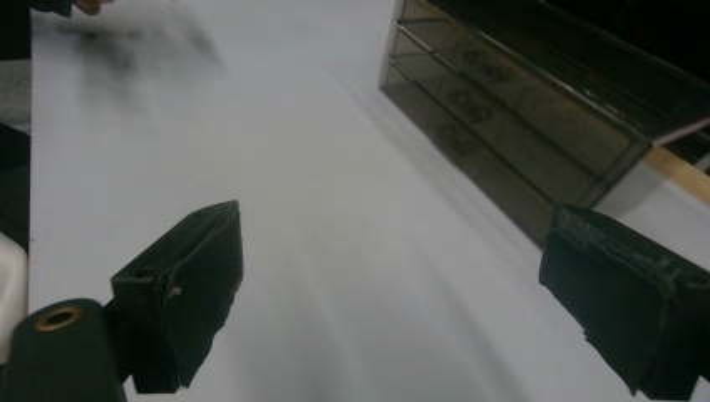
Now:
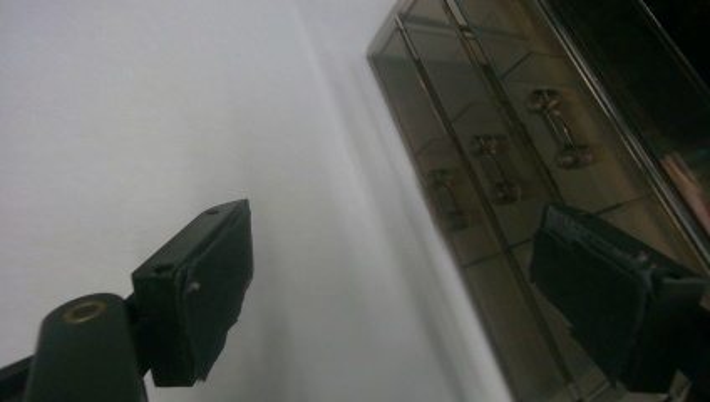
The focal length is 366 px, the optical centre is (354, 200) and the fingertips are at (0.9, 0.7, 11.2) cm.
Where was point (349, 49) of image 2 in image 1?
[367, 89]
